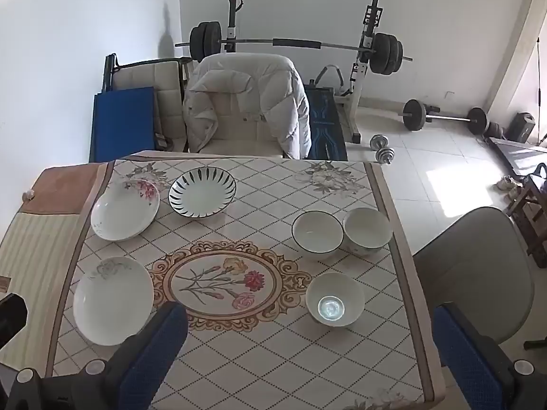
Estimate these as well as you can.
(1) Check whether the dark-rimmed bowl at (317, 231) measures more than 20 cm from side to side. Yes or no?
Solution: No.
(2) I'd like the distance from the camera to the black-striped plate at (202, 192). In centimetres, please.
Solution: Roughly 75.2 cm.
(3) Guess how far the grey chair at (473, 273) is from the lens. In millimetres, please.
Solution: Roughly 696 mm.
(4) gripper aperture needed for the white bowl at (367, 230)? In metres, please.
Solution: roughly 0.117 m
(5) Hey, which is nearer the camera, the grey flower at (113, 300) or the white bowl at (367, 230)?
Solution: The closer one is the grey flower.
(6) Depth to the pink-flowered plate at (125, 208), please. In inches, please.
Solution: Approximately 27.1 in.
